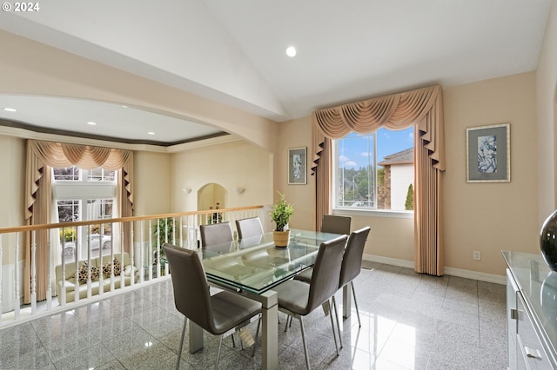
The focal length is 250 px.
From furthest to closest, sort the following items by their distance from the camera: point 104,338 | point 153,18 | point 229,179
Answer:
point 229,179 → point 153,18 → point 104,338

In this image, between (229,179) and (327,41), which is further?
(229,179)

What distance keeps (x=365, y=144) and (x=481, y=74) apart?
1.75 m

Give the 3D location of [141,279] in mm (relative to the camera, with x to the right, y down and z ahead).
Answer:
(-1787, 1231, 3271)

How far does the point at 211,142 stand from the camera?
21.1 ft

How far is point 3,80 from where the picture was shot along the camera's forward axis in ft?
6.82

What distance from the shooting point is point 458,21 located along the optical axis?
2.64 metres

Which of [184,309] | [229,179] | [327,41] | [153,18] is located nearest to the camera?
[184,309]

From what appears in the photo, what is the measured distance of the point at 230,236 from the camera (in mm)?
2836

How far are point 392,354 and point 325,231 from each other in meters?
1.56

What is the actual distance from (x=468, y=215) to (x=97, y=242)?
8634 mm

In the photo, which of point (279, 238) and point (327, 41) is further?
point (327, 41)

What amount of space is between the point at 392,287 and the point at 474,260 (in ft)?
4.10

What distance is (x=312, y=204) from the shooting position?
4.71 m

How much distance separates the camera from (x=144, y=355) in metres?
1.92

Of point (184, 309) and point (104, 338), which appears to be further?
point (104, 338)

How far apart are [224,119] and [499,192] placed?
391 centimetres

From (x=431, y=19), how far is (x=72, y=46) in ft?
11.8

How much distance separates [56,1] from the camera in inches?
81.5

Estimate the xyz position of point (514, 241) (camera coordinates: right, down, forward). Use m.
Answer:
(2.90, 0.70, 3.08)

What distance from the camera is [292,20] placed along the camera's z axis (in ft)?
10.00

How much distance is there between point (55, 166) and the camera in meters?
5.86

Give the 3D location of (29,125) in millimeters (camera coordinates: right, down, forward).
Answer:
(-5404, -1292, 5438)
